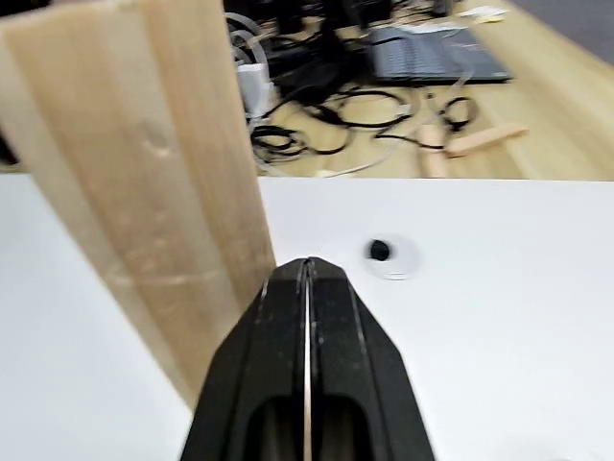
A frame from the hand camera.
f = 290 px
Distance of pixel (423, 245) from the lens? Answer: The image puts pixel (423, 245) at a depth of 29.8 centimeters.
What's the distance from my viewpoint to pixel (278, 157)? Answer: The camera is separated from pixel (278, 157) by 43.3 centimeters.
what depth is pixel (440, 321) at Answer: Pixel (440, 321) has a depth from the camera of 24.5 centimeters.
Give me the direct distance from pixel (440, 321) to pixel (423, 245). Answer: Measured point to point, pixel (440, 321) and pixel (423, 245) are 8.3 centimeters apart.
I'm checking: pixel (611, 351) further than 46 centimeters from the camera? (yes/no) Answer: no
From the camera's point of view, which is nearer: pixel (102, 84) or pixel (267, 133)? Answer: Comparing pixel (102, 84) and pixel (267, 133), the smaller distance from the camera belongs to pixel (102, 84).
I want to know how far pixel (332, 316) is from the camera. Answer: The depth at pixel (332, 316) is 6.6 centimeters.
